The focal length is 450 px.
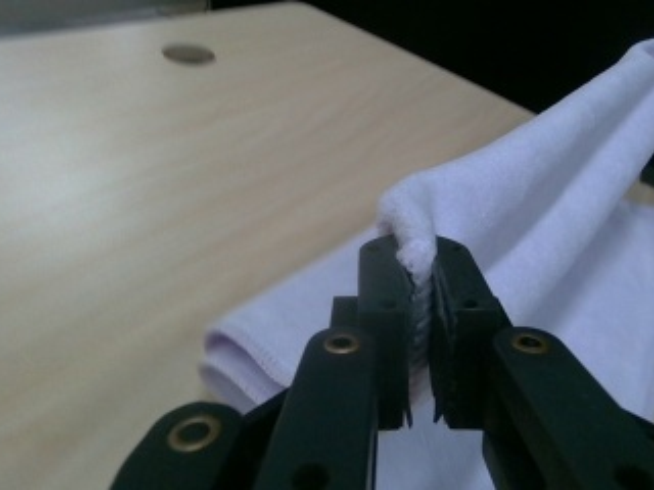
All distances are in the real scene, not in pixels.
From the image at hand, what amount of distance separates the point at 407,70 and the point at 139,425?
0.468 m

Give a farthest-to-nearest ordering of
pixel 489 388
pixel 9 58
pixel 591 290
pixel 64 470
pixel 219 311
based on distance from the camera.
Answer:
pixel 9 58 → pixel 591 290 → pixel 219 311 → pixel 64 470 → pixel 489 388

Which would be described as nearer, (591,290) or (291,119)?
(591,290)

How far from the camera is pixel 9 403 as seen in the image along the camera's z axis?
7.70 inches

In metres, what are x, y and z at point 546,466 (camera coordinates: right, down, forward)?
(0.025, 0.025, 0.048)

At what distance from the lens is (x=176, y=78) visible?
41.6cm

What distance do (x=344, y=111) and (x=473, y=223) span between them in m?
0.306

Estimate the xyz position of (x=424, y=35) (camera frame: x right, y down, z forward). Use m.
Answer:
(0.154, -0.331, 0.687)

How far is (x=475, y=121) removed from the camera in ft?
1.496

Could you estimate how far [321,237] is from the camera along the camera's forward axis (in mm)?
294

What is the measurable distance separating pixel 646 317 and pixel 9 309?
0.373 metres

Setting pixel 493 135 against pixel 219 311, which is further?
pixel 493 135

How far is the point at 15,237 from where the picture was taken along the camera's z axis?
25.8cm

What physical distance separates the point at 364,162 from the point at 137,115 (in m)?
0.182

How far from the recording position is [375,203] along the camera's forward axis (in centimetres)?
33.1

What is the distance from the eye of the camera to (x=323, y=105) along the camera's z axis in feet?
1.398

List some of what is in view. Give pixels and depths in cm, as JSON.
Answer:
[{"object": "cloth tightly", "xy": [422, 268], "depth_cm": 9.6}]

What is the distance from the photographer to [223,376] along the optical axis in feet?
0.689
